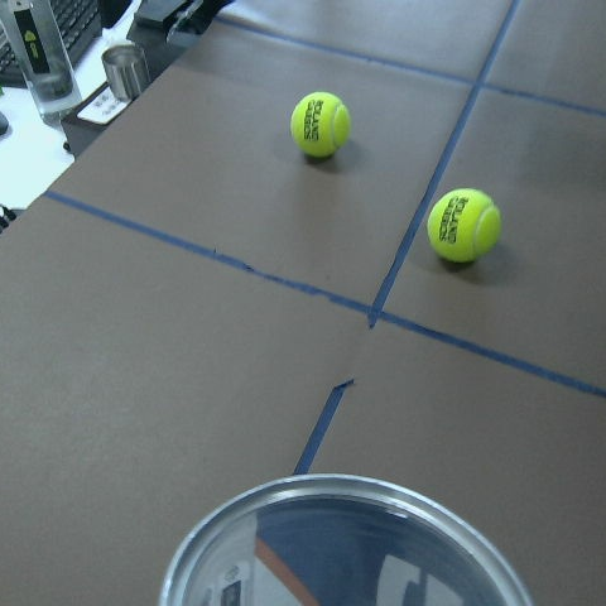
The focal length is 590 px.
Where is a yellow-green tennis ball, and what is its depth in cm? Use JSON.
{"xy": [463, 224], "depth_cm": 55.6}
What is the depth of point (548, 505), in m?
0.444
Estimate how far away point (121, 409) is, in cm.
50.0
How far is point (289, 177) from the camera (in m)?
0.692
